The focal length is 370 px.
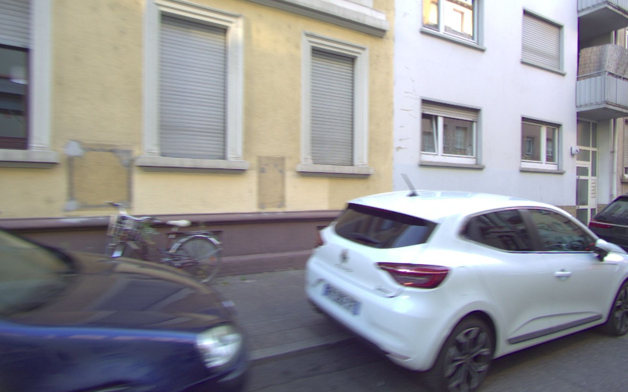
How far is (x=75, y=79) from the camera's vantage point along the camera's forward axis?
184 inches

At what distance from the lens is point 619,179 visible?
1253 cm

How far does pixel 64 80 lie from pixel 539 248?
5616mm

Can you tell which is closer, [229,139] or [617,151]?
[229,139]

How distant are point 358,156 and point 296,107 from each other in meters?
1.53

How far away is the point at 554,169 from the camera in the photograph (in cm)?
1048

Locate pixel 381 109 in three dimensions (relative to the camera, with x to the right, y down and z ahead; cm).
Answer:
(133, -164, 727)

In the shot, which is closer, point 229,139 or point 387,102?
point 229,139

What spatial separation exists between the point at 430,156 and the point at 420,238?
5.67 metres

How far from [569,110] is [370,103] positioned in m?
7.43

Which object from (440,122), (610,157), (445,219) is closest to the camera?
(445,219)

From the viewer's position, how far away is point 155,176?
17.1 ft

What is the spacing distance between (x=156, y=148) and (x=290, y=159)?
211 centimetres

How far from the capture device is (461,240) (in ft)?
9.44

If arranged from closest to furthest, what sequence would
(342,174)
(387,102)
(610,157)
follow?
(342,174)
(387,102)
(610,157)

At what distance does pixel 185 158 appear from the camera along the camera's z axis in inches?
209

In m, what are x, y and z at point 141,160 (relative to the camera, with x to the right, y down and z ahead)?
(-2.35, -0.46, 4.99)

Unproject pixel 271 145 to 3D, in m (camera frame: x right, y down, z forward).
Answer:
(-0.70, -0.80, 6.07)

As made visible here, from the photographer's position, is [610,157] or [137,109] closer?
[137,109]

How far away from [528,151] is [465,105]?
4.78m

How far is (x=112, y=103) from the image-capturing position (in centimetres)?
489

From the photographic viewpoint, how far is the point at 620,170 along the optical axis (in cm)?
1300

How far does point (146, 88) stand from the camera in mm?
5045
